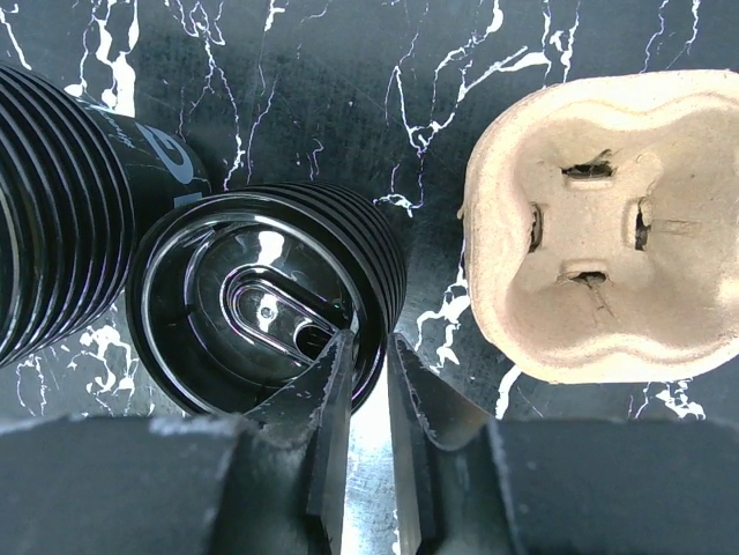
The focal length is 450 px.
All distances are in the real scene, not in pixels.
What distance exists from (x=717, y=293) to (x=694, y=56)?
10.9cm

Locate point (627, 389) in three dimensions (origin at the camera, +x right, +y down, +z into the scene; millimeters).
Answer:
(134, 56, 237)

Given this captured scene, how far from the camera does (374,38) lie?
20.6cm

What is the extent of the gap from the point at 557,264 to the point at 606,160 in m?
0.047

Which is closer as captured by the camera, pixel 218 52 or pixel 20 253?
pixel 20 253

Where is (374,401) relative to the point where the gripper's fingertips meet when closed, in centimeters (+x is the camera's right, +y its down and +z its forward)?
(0.2, 4.7, 10.3)

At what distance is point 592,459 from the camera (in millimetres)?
32

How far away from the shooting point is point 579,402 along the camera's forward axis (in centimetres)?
24.2

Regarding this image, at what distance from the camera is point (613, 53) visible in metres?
0.199

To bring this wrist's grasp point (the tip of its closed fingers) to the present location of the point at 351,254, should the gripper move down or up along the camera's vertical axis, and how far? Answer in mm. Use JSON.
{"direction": "up", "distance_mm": 28}

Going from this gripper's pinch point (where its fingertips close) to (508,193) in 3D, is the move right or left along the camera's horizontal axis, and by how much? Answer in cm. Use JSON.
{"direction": "right", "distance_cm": 4.8}

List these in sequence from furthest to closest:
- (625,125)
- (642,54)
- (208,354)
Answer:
(642,54) → (208,354) → (625,125)

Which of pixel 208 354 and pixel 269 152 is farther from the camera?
pixel 269 152

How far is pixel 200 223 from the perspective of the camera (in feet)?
0.455

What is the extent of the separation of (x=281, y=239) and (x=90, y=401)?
0.661 feet

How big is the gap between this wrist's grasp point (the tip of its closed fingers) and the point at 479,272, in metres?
0.046

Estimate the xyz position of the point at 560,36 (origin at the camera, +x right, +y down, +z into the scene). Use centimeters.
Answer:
(8.3, -10.9, 19.9)

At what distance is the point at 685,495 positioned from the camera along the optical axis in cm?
3.1

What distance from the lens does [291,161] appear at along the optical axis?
0.733 ft

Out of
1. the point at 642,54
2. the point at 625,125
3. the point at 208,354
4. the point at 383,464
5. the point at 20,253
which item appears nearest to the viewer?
the point at 20,253

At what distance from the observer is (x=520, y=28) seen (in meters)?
0.200

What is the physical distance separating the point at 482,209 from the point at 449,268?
0.254 feet

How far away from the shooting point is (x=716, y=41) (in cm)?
19.4

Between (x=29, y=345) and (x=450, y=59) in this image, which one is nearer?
(x=29, y=345)

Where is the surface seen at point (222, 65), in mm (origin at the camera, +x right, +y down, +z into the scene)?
(-73, -104, 215)

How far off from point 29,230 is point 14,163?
0.016 m

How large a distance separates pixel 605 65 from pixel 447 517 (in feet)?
0.700
